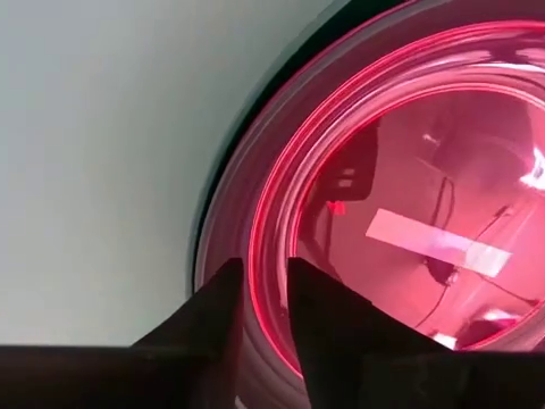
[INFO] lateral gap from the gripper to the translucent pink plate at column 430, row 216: Right 6.6 cm.
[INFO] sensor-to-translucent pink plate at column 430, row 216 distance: 13.8 cm.
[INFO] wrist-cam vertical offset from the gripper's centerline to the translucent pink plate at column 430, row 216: Up 0.5 cm.
